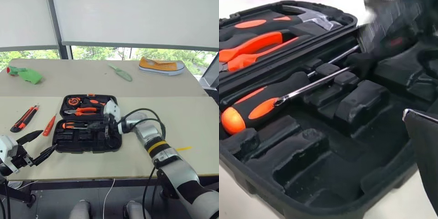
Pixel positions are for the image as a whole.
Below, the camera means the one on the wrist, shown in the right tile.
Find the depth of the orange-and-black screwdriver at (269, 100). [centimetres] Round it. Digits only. 21
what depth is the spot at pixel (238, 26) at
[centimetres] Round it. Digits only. 31
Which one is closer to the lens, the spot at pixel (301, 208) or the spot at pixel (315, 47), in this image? spot at pixel (301, 208)
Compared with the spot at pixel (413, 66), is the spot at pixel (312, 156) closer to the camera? yes
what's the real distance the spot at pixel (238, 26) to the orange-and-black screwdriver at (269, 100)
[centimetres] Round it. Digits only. 14
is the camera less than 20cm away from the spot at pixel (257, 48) no
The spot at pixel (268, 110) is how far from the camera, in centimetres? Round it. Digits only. 20
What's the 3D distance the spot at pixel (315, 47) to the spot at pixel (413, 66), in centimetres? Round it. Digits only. 9
